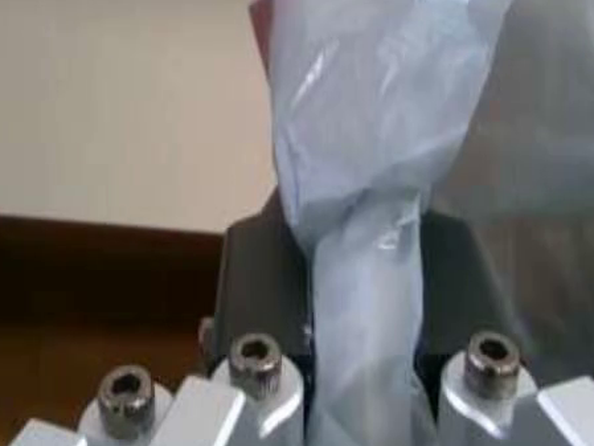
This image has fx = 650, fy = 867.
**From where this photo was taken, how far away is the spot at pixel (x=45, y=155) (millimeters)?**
327

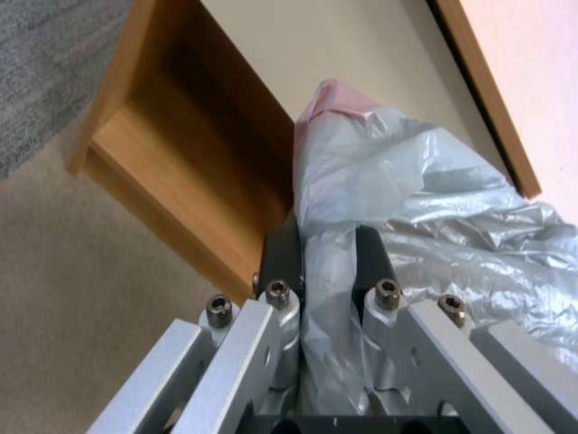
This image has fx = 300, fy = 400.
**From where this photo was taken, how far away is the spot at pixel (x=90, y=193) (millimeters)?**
410

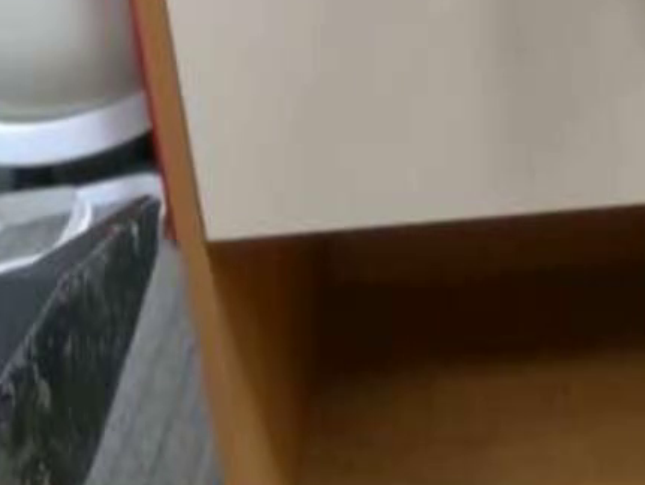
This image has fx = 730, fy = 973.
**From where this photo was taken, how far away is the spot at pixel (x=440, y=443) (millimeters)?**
528

